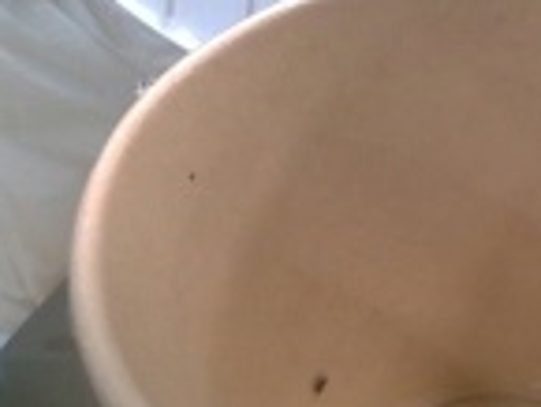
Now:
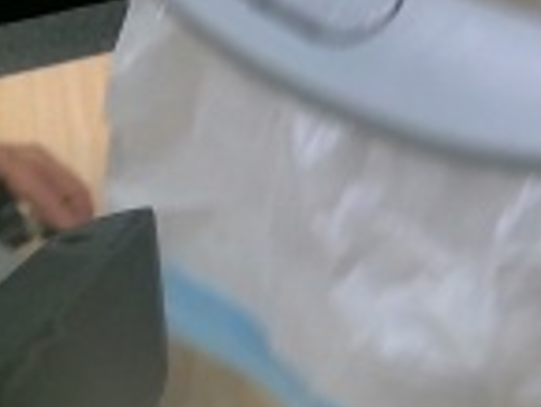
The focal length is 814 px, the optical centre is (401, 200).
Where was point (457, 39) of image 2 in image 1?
out of view
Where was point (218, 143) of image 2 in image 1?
out of view
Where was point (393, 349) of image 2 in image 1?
out of view
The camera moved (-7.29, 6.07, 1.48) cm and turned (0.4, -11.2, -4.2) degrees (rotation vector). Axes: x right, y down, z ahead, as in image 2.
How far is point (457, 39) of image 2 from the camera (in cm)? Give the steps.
Same point in image 1: out of view, so can't triangulate
Estimated depth ≈ 15.8 cm
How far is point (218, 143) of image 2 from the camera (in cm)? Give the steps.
Same point in image 1: out of view, so can't triangulate
Estimated depth ≈ 19.7 cm
